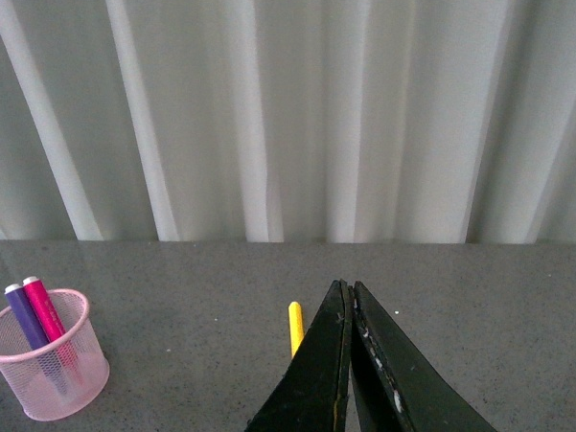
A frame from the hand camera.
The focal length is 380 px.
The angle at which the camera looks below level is 29°.
